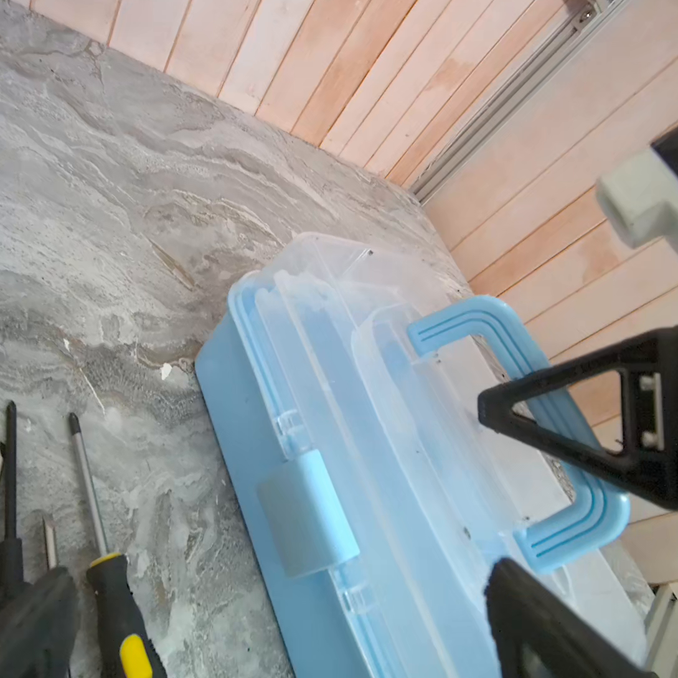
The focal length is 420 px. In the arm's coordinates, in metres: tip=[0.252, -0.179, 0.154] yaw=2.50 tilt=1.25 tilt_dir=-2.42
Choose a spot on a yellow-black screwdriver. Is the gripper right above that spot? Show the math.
Yellow-black screwdriver: at (126, 622)
Going straight down, the gripper lands at: (106, 663)
Offset right in the image ≈ 0.005 m
Offset up in the image ≈ 0.014 m
Image right, in the arm's axes = (cos(yaw), sin(yaw)) = (cos(2.50), sin(2.50)) = (-0.801, 0.598)
Image up, in the arm's axes = (-sin(yaw), cos(yaw)) = (-0.598, -0.801)
Move = offset right × image right + offset up × image up = 0.005 × (-0.801, 0.598) + 0.014 × (-0.598, -0.801) = (-0.012, -0.008) m
New position = tip + move = (0.252, -0.179) + (-0.012, -0.008) = (0.240, -0.187) m
Distance to move = √((-0.012)² + (-0.008)²) = 0.014 m
Lined up (within 0.02 m)? 0.014 < 0.02, so yes
